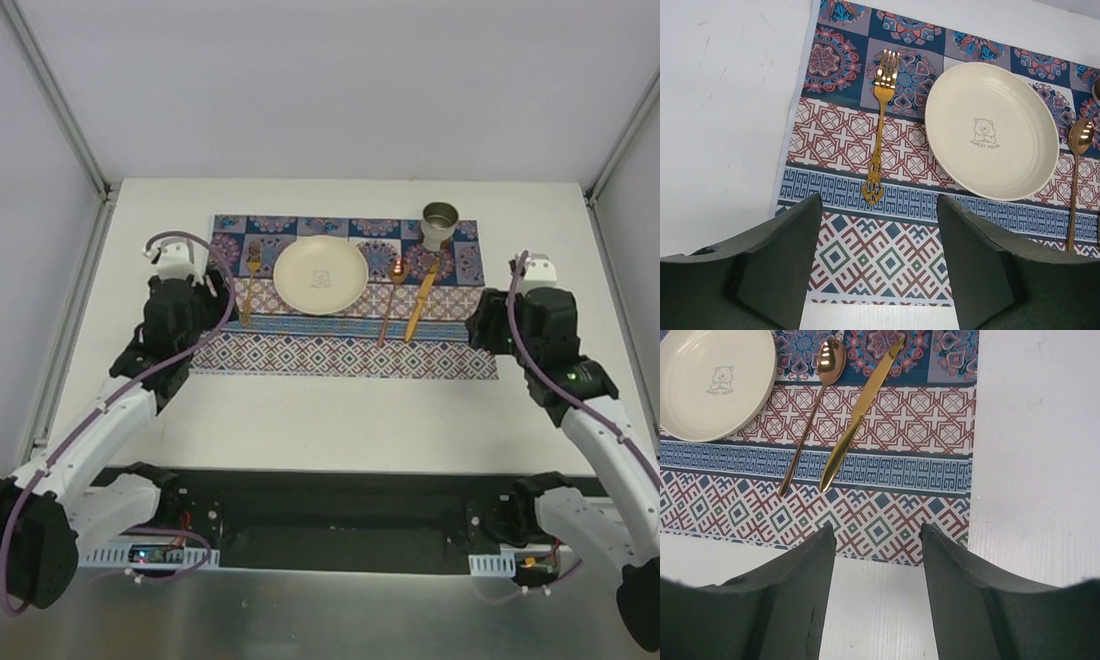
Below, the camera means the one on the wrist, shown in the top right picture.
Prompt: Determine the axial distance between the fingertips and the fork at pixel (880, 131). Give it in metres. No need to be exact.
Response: 0.17

